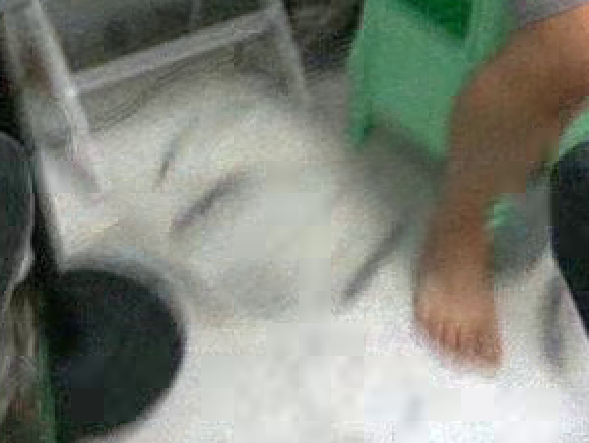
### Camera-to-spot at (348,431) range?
approximately 0.996 m

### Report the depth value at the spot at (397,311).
approximately 1.123 m

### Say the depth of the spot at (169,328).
approximately 1.074 m

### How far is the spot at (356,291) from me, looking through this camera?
approximately 1.147 m

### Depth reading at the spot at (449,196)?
approximately 1.049 m

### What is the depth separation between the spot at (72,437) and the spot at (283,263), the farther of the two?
approximately 0.210 m

